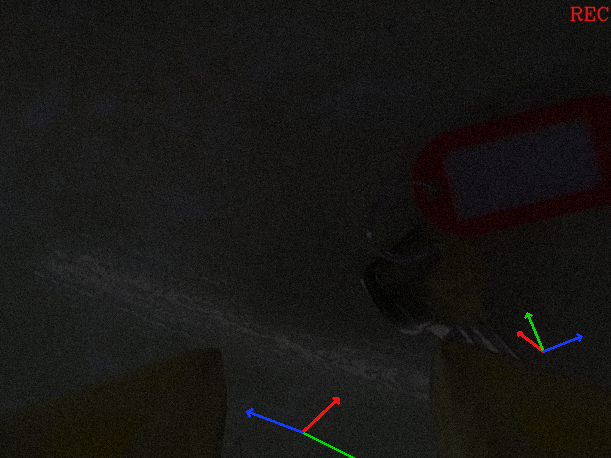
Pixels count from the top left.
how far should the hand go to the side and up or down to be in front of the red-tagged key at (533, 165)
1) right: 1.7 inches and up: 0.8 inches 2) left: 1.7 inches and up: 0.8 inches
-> 1
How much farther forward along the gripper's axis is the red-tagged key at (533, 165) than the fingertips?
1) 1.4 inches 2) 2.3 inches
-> 1
